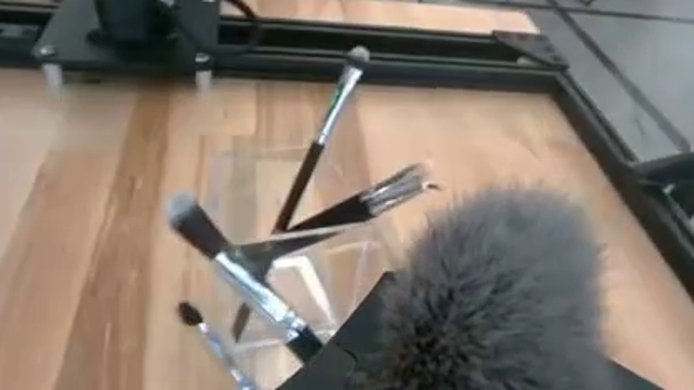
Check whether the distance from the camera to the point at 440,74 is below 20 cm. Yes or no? no
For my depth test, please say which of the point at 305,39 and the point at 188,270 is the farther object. the point at 305,39
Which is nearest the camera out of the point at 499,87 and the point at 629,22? the point at 499,87
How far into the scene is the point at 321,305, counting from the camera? 29.0 cm
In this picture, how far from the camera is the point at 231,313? 28.2 cm
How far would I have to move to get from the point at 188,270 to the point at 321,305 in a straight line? 7.5 cm
